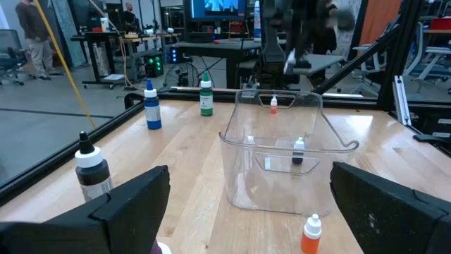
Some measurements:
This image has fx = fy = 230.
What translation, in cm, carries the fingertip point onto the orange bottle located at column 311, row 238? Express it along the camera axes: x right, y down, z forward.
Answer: (7.7, 9.5, 12.7)
